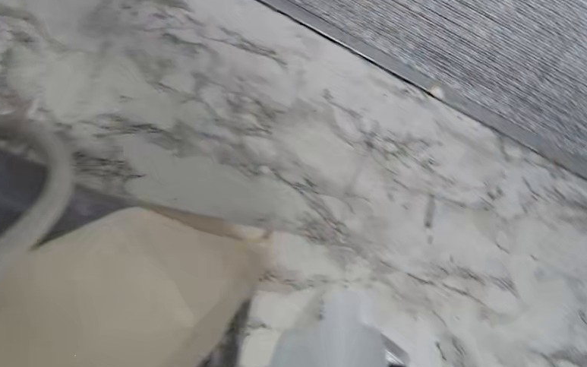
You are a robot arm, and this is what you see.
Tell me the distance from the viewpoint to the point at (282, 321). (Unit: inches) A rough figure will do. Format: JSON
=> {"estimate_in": 21}
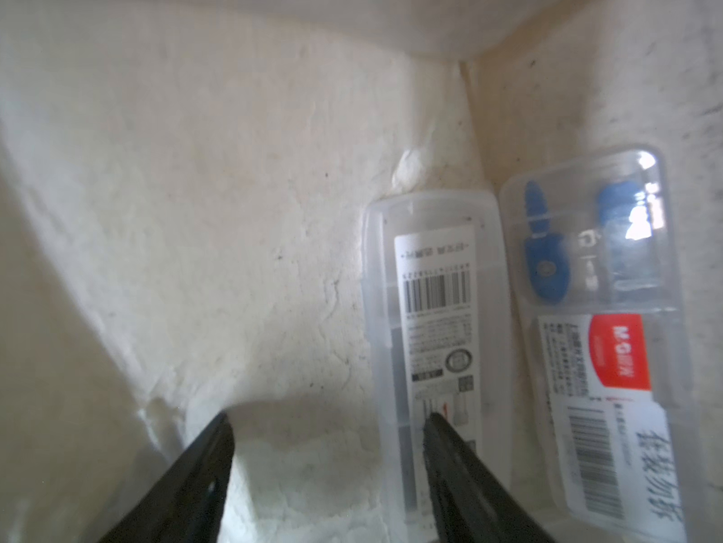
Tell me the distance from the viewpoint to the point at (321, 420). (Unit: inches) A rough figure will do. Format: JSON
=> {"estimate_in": 4}
